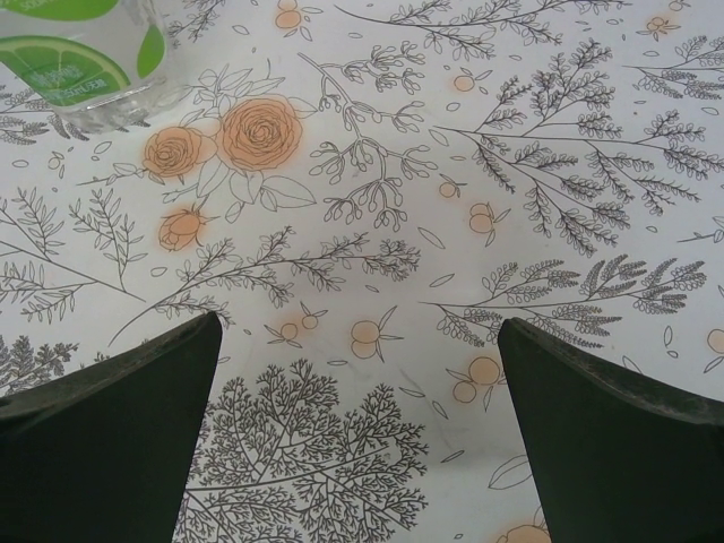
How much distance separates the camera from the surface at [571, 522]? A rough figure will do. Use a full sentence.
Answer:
The camera sees the surface at [571, 522] at a depth of 10 cm.
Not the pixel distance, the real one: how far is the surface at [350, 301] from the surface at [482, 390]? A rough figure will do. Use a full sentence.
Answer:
distance from the surface at [350, 301] to the surface at [482, 390] is roughly 6 cm
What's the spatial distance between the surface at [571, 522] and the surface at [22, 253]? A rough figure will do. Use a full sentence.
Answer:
The surface at [22, 253] lies at a distance from the surface at [571, 522] of about 23 cm.
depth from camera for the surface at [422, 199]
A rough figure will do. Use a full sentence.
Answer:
The camera is separated from the surface at [422, 199] by 19 cm.
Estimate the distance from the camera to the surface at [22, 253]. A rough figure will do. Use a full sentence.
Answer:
The z-distance from the camera to the surface at [22, 253] is 19 cm.
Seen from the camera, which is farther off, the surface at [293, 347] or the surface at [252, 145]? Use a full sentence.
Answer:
Between the surface at [293, 347] and the surface at [252, 145], the object deeper in the scene is the surface at [252, 145].
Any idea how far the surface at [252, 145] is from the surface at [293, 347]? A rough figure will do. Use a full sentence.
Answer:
From the surface at [252, 145] to the surface at [293, 347] it is 9 cm.
